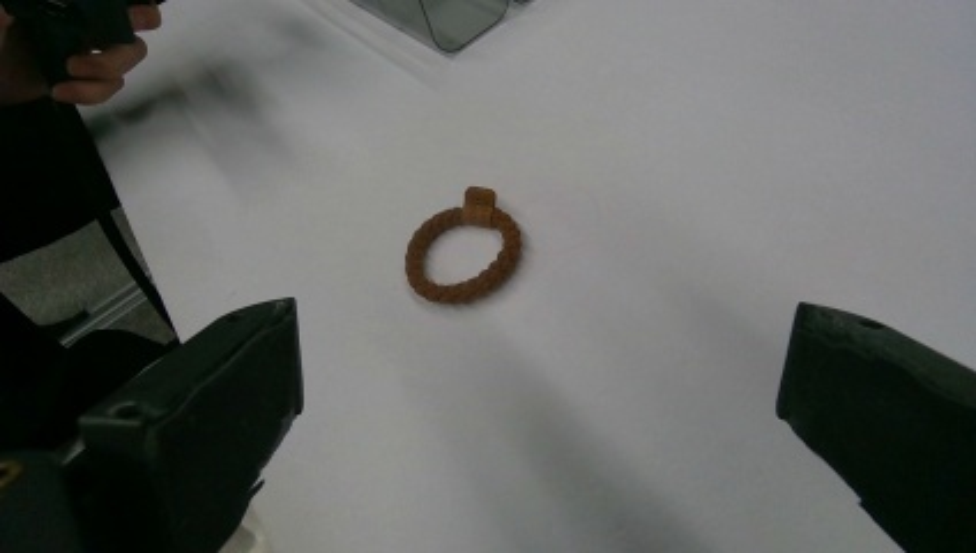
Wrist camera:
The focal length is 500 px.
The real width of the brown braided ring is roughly 0.053 metres.
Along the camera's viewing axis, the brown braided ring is 0.227 metres out.
